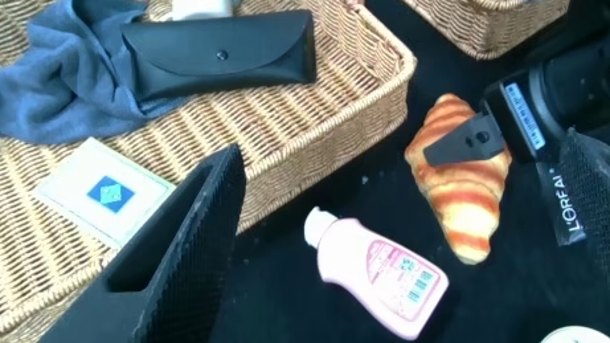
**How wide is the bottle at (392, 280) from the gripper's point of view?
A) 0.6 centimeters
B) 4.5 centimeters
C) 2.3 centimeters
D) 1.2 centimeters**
B

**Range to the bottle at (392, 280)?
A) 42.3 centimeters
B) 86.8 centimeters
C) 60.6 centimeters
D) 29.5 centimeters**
D

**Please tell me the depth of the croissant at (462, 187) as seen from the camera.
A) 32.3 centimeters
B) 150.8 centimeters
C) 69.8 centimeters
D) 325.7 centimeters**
A

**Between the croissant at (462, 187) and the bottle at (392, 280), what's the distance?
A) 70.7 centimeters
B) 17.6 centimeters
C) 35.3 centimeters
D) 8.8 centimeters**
D

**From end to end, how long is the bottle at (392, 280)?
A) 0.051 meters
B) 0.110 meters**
B

